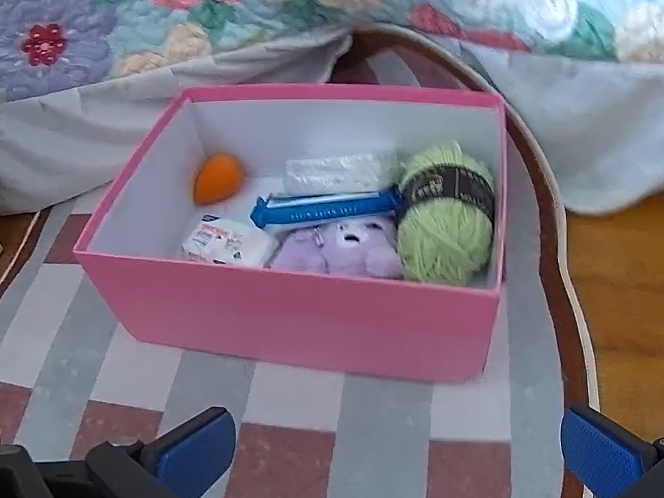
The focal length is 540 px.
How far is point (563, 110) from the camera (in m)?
0.418
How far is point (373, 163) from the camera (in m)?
0.426
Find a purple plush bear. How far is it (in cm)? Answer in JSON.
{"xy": [339, 249], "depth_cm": 39.8}
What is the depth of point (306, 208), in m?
0.410
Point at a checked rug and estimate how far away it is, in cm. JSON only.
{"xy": [326, 474], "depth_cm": 33.7}
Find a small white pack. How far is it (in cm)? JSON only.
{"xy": [228, 241], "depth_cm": 42.7}
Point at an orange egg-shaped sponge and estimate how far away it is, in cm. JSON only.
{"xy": [218, 177], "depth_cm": 47.1}
